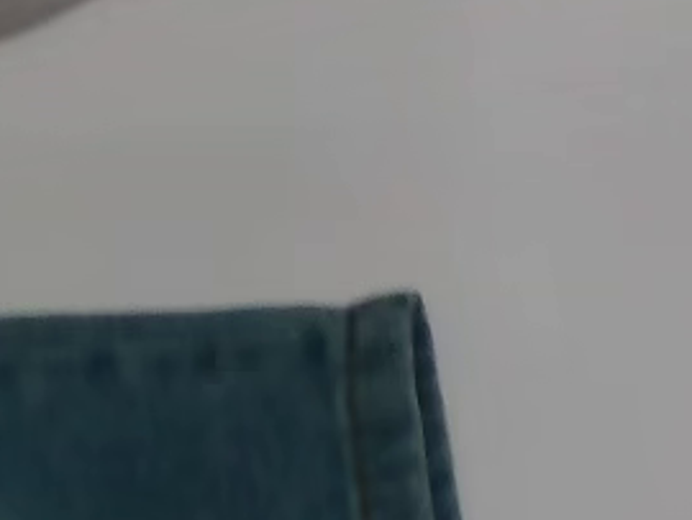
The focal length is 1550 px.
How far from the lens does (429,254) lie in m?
0.400

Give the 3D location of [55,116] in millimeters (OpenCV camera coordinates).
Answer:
(-84, -41, 451)

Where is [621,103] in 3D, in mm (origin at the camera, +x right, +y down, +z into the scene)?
(75, -42, 426)

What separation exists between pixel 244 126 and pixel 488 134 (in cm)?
6.8

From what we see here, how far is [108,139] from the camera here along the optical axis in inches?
17.39

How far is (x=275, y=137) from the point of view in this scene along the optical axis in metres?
0.434

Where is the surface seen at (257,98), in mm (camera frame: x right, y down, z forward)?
(-25, -46, 445)

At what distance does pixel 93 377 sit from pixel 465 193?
109 millimetres

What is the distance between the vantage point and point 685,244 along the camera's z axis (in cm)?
39.2

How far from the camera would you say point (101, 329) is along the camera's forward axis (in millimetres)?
392

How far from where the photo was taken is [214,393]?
37.4cm

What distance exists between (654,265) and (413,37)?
4.23 inches

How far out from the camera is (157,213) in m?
0.421

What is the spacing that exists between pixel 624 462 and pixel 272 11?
186 millimetres

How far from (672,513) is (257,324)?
11.1 cm

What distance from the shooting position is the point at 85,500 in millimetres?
360

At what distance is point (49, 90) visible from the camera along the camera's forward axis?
45.7cm

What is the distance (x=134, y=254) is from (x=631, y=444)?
0.464 feet
